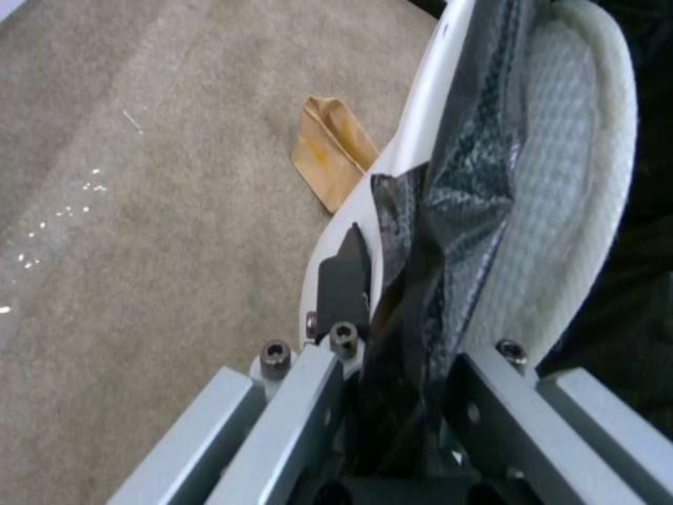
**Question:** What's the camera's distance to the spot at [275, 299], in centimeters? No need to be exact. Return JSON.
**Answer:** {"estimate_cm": 47}

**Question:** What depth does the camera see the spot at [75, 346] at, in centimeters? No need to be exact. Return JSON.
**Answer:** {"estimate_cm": 36}

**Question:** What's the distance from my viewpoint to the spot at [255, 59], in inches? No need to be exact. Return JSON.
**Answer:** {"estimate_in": 27}

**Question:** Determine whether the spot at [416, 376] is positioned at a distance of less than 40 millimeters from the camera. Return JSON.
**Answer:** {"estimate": false}

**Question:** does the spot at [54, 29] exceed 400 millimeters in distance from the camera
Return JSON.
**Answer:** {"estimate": true}

